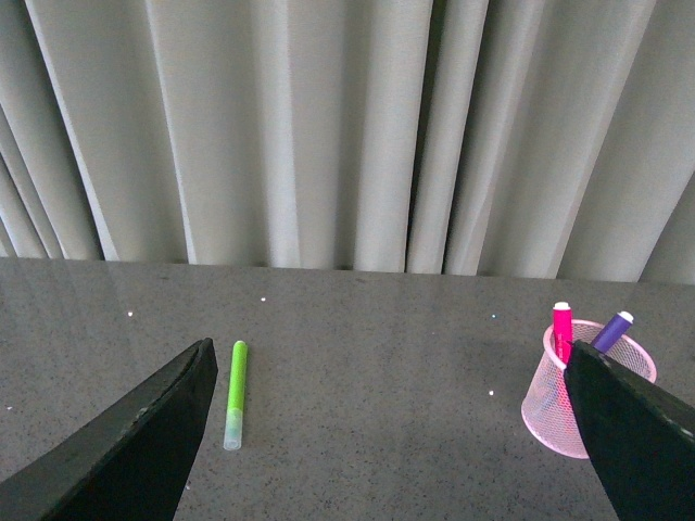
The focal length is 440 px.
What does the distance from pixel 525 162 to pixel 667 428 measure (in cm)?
60.0

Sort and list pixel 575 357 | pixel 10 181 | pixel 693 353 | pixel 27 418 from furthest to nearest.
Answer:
1. pixel 10 181
2. pixel 693 353
3. pixel 27 418
4. pixel 575 357

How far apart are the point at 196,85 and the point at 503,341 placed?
1.612 feet

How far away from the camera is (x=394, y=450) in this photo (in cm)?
39.8

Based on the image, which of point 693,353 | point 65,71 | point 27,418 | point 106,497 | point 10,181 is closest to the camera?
point 106,497

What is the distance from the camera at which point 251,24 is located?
51.2 cm

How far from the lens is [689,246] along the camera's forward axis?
0.668 meters

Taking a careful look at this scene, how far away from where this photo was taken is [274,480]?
367mm

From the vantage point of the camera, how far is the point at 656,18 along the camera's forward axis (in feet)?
1.683

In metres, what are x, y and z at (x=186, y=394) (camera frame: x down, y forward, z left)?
(0.025, 0.083, 0.031)

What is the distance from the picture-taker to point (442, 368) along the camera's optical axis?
49.3cm

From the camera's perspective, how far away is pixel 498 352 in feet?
1.713

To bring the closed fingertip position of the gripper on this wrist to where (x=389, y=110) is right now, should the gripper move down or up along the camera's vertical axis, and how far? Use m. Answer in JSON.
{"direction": "up", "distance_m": 0.215}

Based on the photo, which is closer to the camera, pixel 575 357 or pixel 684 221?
pixel 575 357

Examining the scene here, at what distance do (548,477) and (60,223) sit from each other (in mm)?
680

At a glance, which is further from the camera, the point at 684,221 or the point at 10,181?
the point at 684,221

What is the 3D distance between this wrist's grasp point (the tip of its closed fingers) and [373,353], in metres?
0.417

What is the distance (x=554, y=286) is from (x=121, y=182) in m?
0.651

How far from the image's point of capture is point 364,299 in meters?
0.604

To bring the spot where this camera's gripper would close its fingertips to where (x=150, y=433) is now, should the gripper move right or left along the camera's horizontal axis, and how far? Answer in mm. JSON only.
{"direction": "left", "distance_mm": 42}

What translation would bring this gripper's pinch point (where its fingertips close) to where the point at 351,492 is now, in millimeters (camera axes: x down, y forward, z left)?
(168, 260, 5)

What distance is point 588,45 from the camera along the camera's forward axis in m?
0.506

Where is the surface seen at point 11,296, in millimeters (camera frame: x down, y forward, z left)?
(40, 571, 447)

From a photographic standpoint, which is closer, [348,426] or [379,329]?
[348,426]

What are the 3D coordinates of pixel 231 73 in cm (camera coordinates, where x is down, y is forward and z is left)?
(-24.1, 53.6, 14.4)

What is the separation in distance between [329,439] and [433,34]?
0.464m

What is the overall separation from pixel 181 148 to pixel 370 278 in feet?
1.034
